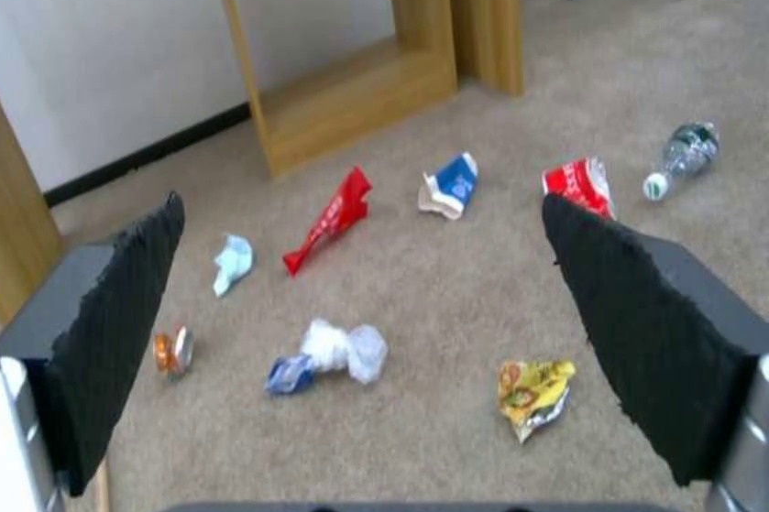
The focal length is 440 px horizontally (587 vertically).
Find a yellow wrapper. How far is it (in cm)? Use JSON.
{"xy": [532, 388], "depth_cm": 53.3}
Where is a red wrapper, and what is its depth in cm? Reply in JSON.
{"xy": [348, 207], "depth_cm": 90.7}
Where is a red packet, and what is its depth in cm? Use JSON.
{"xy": [577, 179], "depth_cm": 76.8}
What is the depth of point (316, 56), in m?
1.634
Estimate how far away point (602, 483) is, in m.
0.463
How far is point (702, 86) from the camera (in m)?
0.957
